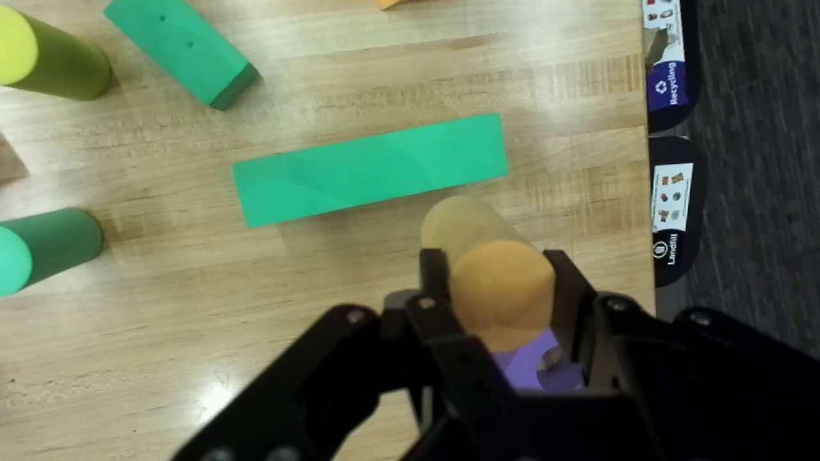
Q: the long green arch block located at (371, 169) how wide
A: 3.6 cm
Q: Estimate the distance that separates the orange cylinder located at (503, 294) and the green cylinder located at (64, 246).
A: 26.6 cm
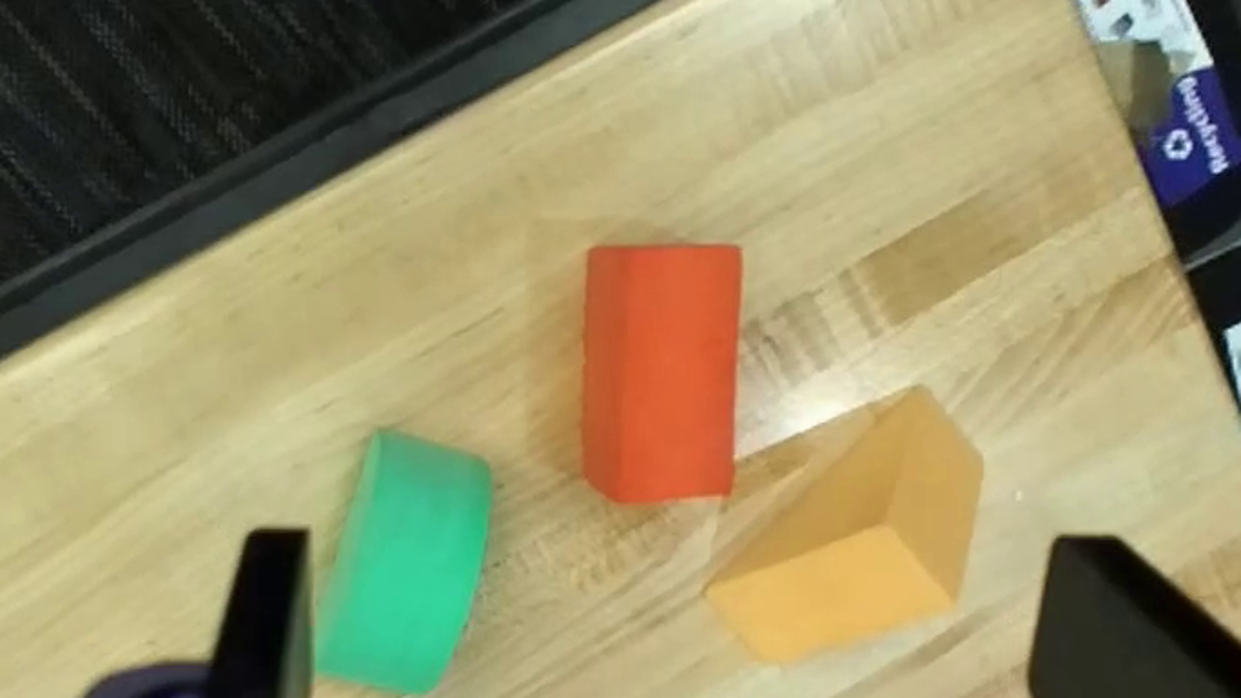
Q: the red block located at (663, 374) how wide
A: 4.7 cm
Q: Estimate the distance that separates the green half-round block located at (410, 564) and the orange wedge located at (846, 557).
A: 13.5 cm
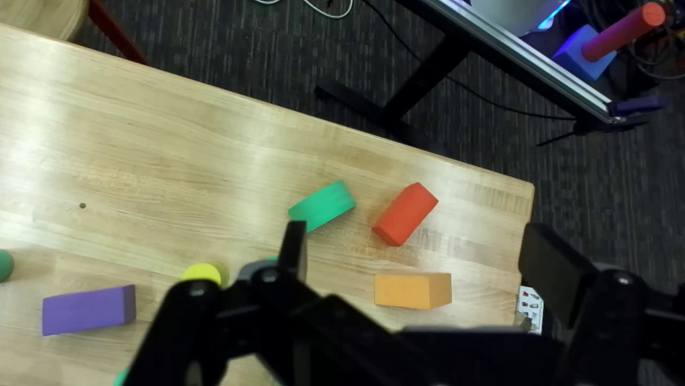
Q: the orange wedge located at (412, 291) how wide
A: 4.1 cm
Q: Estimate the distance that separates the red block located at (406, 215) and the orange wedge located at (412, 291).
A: 8.9 cm
